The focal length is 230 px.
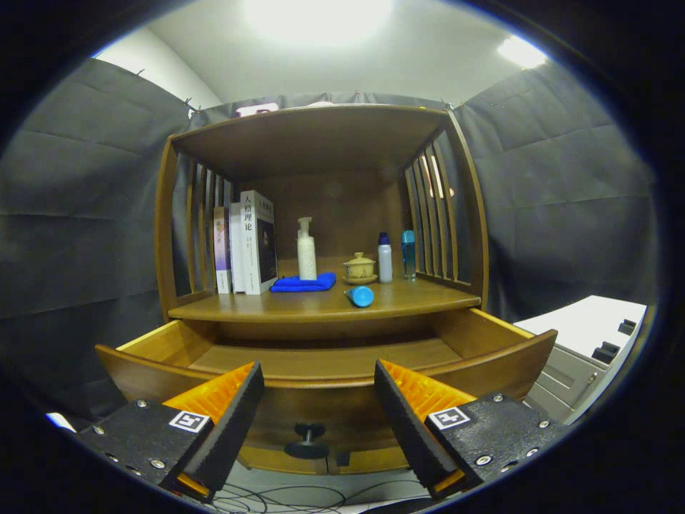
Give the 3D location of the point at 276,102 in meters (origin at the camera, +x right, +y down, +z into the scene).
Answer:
(-0.382, -1.156, 1.145)

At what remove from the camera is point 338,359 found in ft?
1.241

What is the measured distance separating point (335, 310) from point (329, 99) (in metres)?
1.528

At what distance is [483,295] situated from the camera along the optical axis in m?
0.312

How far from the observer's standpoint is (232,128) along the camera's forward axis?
33.6cm

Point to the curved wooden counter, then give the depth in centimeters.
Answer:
(423,303), 33.2 centimeters

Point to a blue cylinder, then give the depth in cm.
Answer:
(360, 295), 33.9 cm

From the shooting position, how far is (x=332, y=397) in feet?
0.463

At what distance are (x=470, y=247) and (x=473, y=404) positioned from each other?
0.329 metres

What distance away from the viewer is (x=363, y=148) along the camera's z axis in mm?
499

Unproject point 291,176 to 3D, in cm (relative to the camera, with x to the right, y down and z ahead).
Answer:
(-15.0, -28.4, 66.5)

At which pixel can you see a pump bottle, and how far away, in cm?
[306, 250], 56.8 cm

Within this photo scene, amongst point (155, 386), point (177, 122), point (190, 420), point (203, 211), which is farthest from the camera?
point (177, 122)

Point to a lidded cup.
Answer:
[359, 268]

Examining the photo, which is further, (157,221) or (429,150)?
(429,150)

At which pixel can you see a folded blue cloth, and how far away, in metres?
[303, 284], 0.515 metres

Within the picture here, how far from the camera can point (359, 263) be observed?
54.9 cm

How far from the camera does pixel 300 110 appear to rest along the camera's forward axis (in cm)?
32.1

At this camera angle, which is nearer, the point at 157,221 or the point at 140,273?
the point at 157,221

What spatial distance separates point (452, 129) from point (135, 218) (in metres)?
1.173

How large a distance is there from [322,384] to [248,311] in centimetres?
23.0

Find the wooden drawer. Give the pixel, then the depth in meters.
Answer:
(323, 389), 0.141 meters

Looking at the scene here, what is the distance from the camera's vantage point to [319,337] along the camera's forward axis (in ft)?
1.539
